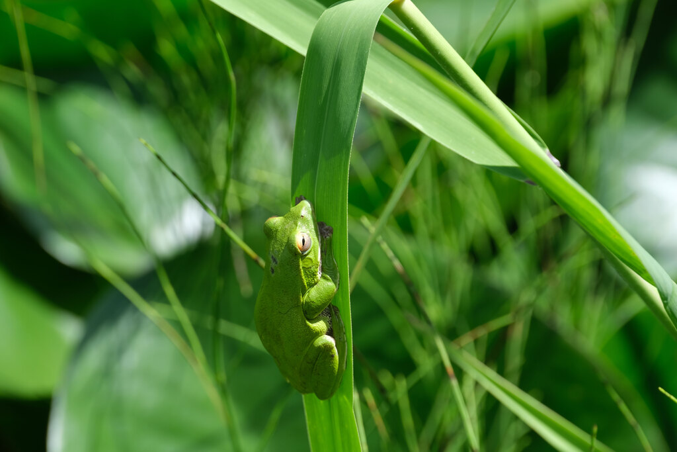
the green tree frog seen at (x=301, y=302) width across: 1.6 cm
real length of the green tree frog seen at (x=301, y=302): 4.0 cm
